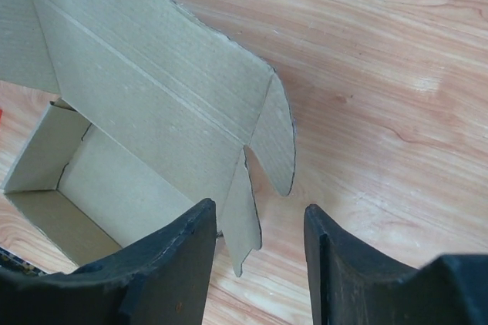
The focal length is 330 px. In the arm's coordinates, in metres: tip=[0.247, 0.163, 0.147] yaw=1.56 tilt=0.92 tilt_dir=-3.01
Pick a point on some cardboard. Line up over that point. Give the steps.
Cardboard: at (176, 93)
Going straight down, the gripper lands at: (296, 192)
Error right in the picture ~ -0.052 m
Error up in the picture ~ 0.058 m
Picture right, in the arm's axes = (cos(yaw), sin(yaw)) = (cos(1.56), sin(1.56)) = (0.011, 1.000)
Picture up, in the arm's axes = (-sin(yaw), cos(yaw)) = (-1.000, 0.011)
Move = error right * picture right + error up * picture up = -0.052 * (0.011, 1.000) + 0.058 * (-1.000, 0.011) = (-0.059, -0.051) m
Target = tip + move = (0.247, 0.163) + (-0.059, -0.051) = (0.188, 0.112) m
Length of the move = sqrt((-0.059)**2 + (-0.051)**2) = 0.078 m
Lined up before the move (within 0.02 m)? 0.078 >= 0.02, so no
